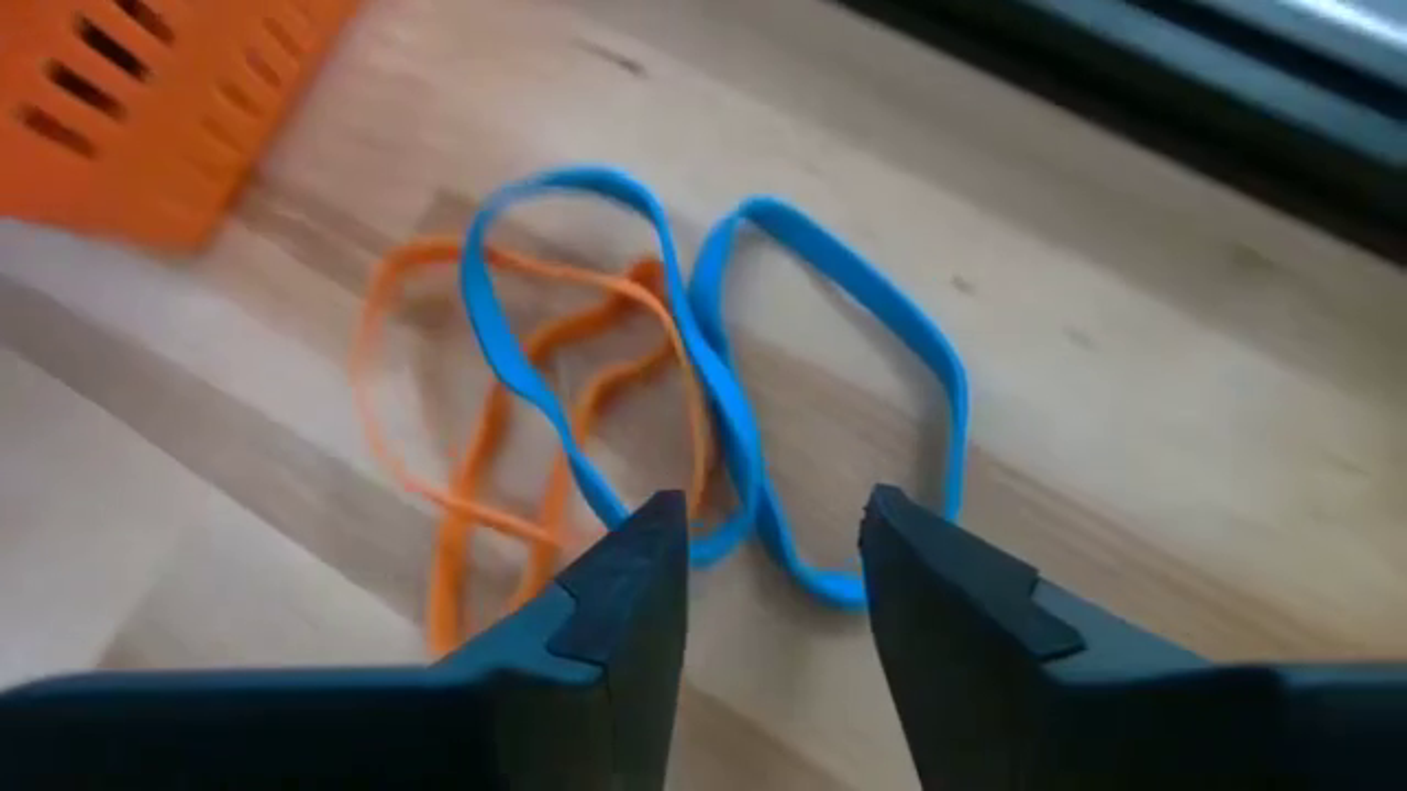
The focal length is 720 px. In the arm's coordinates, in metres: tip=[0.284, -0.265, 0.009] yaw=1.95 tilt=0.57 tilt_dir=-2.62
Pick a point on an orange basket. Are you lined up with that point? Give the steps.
Orange basket: pixel (148, 84)
Spot straight below the gripper: (786, 519)
Gap right in the image: about -0.098 m
Gap up in the image: about 0.065 m
Image right, in the arm's axes = (cos(yaw), sin(yaw)) = (cos(1.95), sin(1.95)) = (-0.370, 0.929)
Image up, in the arm's axes = (-sin(yaw), cos(yaw)) = (-0.929, -0.370)
Move = gap right * image right + gap up * image up = -0.098 * (-0.370, 0.929) + 0.065 * (-0.929, -0.370) = (-0.024, -0.115) m
Goal = tip + move = (0.284, -0.265) + (-0.024, -0.115) = (0.260, -0.380) m
Length of the move = sqrt((-0.024)^2 + (-0.115)^2) = 0.117 m
Lined up (within 0.02 m)? 0.117 >= 0.02, so no
